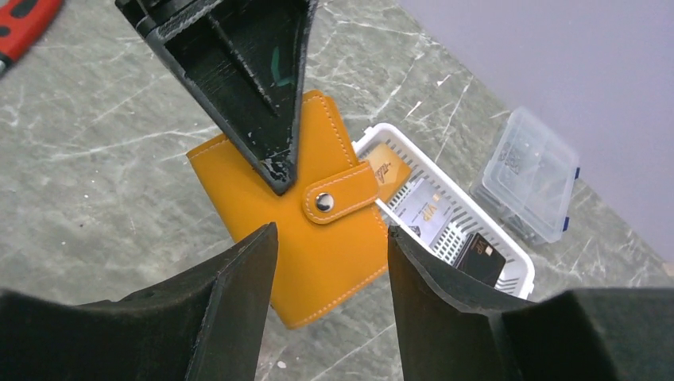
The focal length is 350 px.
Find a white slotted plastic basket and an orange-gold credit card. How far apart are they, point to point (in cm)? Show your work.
White slotted plastic basket: at (469, 221), depth ≈ 44.9 cm
Orange-gold credit card: at (392, 170), depth ≈ 44.0 cm
Offset in the image plane ≈ 12.2 cm
Depth offset = 44.9 - 44.0 = 0.9 cm
Straight-line distance = √(offset in the image plane² + depth offset²) = √(12.2² + 0.9²) = 12.2 cm
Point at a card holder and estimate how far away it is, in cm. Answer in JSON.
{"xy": [326, 216], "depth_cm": 17.7}
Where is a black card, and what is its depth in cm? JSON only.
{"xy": [481, 261], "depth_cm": 43.5}
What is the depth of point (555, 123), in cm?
60.1
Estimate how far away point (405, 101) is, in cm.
53.2
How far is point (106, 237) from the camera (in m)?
0.303
